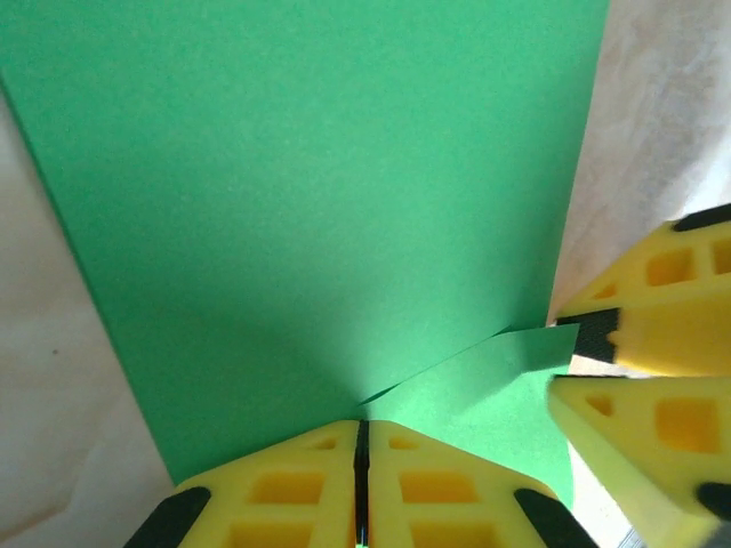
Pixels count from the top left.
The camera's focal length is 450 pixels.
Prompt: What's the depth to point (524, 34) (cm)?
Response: about 8.3 cm

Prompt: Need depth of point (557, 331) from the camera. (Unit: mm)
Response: about 117 mm

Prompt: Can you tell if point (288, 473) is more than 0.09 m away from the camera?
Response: no

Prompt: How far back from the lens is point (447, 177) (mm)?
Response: about 84 mm

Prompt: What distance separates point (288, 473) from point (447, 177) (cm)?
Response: about 5.8 cm

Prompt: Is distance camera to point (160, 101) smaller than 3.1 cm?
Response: no

